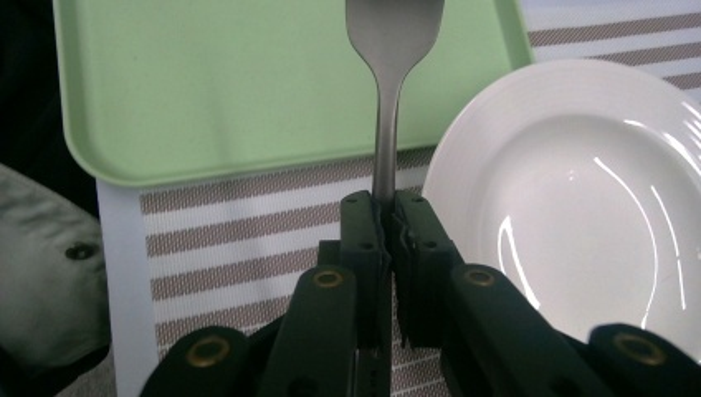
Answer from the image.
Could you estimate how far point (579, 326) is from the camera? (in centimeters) Approximately 21.1 centimetres.
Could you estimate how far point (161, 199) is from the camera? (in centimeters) Approximately 19.1 centimetres.
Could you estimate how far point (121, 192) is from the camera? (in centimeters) Approximately 18.8 centimetres.
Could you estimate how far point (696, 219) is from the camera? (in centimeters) Approximately 21.1 centimetres.
